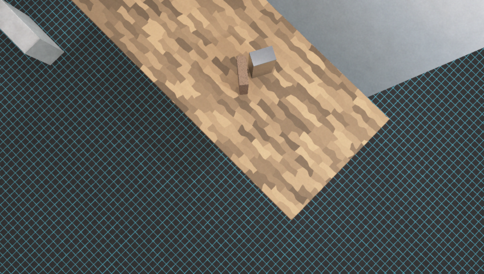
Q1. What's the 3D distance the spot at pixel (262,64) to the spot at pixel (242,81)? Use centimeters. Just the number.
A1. 8.7

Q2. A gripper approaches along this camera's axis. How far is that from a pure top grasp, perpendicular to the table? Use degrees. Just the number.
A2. 3

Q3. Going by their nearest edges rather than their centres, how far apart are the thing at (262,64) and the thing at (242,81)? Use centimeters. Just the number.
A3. 1.3

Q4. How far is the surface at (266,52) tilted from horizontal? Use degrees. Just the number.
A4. 0

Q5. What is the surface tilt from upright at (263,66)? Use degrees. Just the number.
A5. 0

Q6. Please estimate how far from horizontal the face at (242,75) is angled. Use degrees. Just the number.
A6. 0

